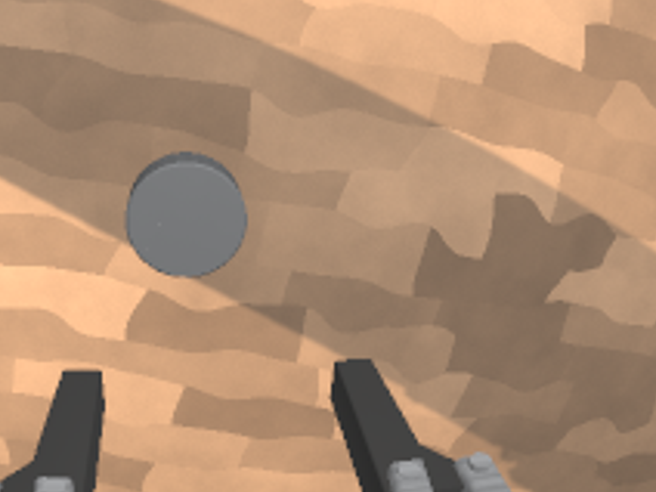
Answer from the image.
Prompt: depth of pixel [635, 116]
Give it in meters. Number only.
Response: 0.306

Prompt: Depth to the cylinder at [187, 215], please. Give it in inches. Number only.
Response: 9.9

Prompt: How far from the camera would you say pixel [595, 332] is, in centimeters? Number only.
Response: 34.8

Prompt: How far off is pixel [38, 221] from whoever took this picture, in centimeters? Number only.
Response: 25.9

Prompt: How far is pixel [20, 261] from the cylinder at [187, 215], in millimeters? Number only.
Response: 83

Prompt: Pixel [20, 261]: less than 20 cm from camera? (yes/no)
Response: No

